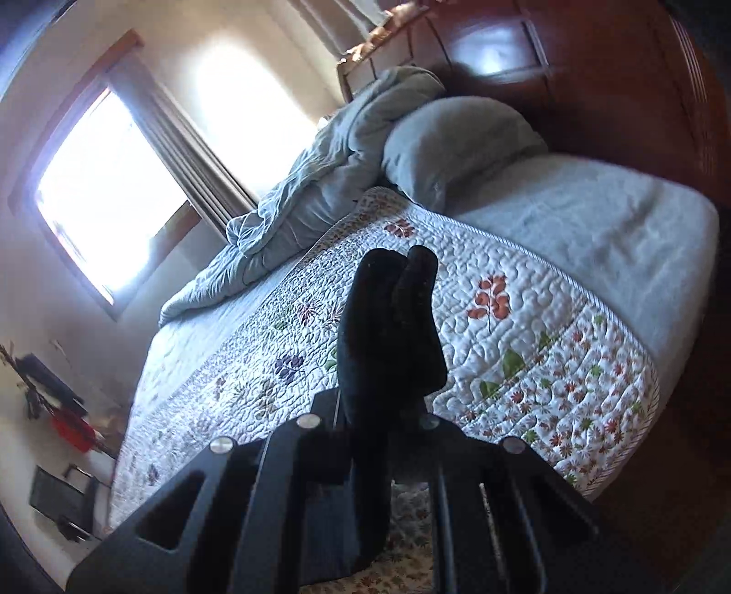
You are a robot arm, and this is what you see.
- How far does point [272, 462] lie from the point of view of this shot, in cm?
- About 6.3 centimetres.
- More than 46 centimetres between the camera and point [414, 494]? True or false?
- False.
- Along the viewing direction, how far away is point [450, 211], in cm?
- About 56.6 centimetres.
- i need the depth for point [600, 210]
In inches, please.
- About 12.8 inches.
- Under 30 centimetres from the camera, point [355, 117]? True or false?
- False.
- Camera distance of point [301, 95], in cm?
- About 172.6 centimetres.
